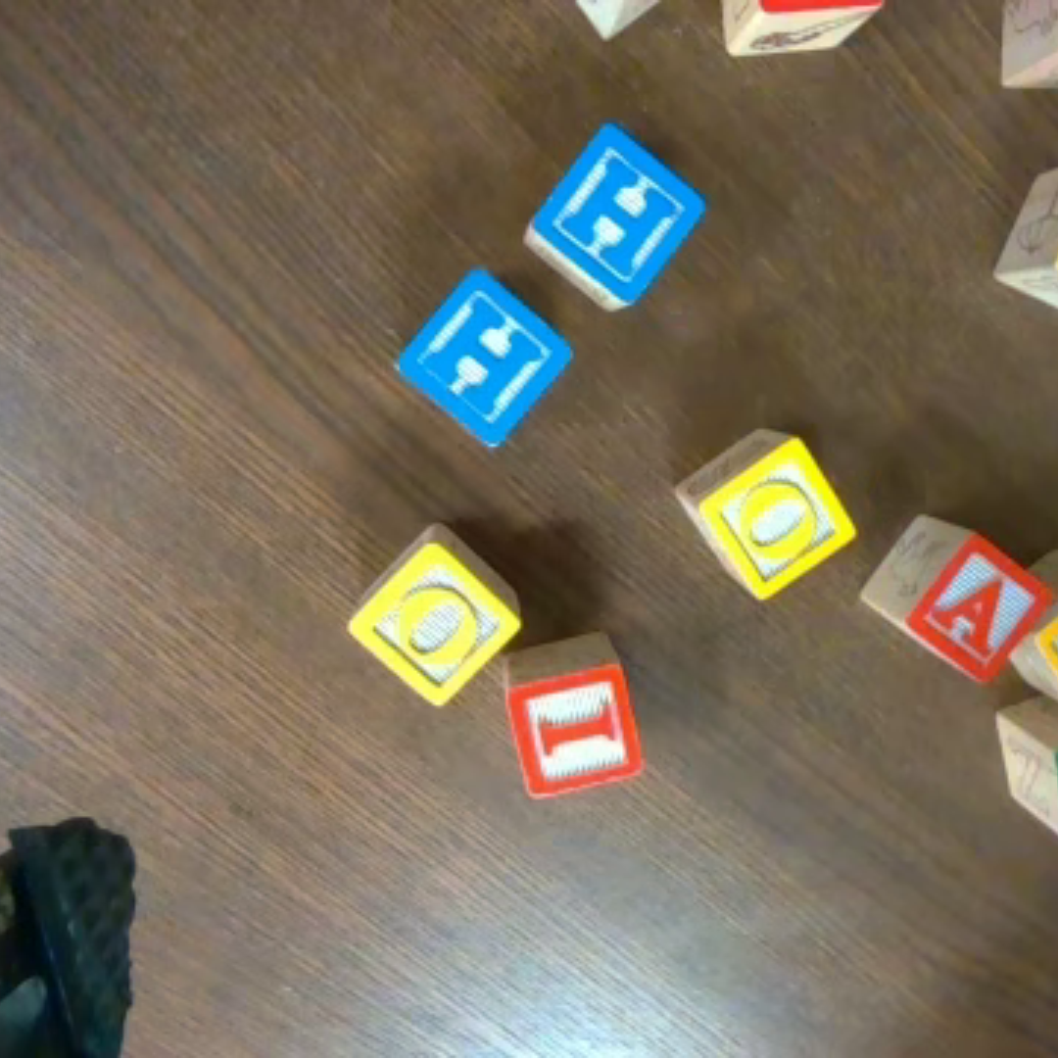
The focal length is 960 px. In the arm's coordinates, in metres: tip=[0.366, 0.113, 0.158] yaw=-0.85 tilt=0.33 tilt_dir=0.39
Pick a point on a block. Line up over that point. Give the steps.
Block: pixel (439, 612)
Going straight down, the gripper lands at: (526, 567)
Gap right in the image ~ -0.022 m
Gap up in the image ~ -0.006 m
Image right, in the arm's axes = (cos(yaw), sin(yaw)) = (cos(-0.85), sin(-0.85)) = (0.660, -0.751)
Image up, in the arm's axes = (-sin(yaw), cos(yaw)) = (0.751, 0.660)
Move = gap right * image right + gap up * image up = -0.022 * (0.660, -0.751) + (-0.006) * (0.751, 0.660) = (-0.019, 0.013) m
Target = tip + move = (0.366, 0.113) + (-0.019, 0.013) = (0.347, 0.126) m
Distance to move = sqrt((-0.019)**2 + 0.013**2) = 0.023 m
Lined up before moving (within 0.02 m)? 0.023 >= 0.02, so no
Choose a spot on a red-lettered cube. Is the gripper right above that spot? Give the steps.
Red-lettered cube: pixel (947, 586)
Going straight down, the gripper lands at: (526, 567)
Gap right in the image ~ 0.106 m
Gap up in the image ~ 0.000 m
Image right, in the arm's axes = (cos(yaw), sin(yaw)) = (cos(-0.85), sin(-0.85)) = (0.660, -0.751)
Image up, in the arm's axes = (-sin(yaw), cos(yaw)) = (0.751, 0.660)
Move = gap right * image right + gap up * image up = 0.106 * (0.660, -0.751) + 0.000 * (0.751, 0.660) = (0.070, -0.080) m
Target = tip + move = (0.366, 0.113) + (0.070, -0.080) = (0.436, 0.033) m
Distance to move = sqrt(0.070**2 + (-0.080)**2) = 0.106 m
Lined up (within 0.02 m)? 0.106 >= 0.02, so no
